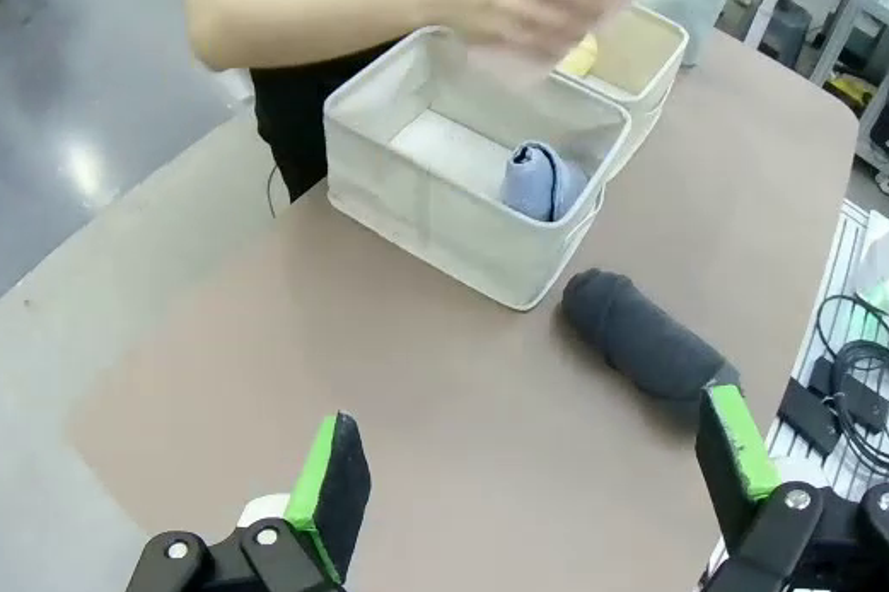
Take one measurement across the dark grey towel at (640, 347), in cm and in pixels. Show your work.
Real size ≈ 7.3 cm
Edges: (621, 372), (667, 316)
Size in the image = √((667 - 621)² + (372 - 316)²) = 72 px
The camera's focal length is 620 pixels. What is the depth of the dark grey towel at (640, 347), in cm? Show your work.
Distance from the camera = focal length × real size / size in the image = 620 × 7.3 / 72 = 62.9 cm
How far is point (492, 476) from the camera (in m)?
0.546
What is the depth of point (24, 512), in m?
1.132
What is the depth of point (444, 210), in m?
0.606
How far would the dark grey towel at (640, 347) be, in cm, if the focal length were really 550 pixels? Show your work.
Distance from the camera = focal length × real size / size in the image = 550 × 7.3 / 72 = 55.8 cm
